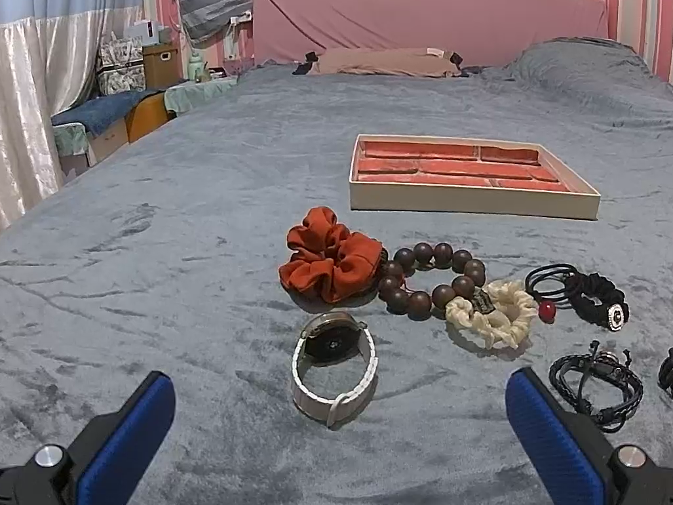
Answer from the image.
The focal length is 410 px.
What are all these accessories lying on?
A bed with a grey cover
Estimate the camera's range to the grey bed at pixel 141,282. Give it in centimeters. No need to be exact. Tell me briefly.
Roughly 37 cm from the viewpoint.
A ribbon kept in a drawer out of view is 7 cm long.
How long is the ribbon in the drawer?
The ribbon in the drawer is 7 cm long.
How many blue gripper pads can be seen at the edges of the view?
Two
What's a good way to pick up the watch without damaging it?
Grip it gently by its strap and avoid pressing on the watch face.
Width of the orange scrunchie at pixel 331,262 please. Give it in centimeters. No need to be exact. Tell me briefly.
The orange scrunchie at pixel 331,262: about 8 cm.
